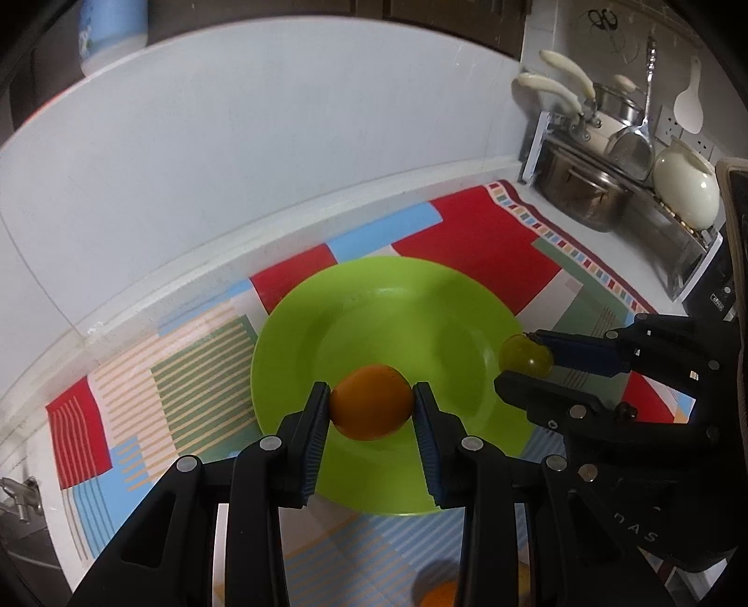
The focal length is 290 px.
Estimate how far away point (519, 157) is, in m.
0.45
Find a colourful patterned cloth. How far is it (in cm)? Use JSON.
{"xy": [175, 395], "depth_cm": 19.1}
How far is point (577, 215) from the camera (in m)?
0.40
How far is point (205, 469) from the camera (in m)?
0.06
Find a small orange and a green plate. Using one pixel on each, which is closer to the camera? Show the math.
Small orange: at (372, 401), depth: about 10.2 cm
Green plate: at (416, 317), depth: about 24.3 cm
Comparison: 10.2 < 24.3
Closer: small orange
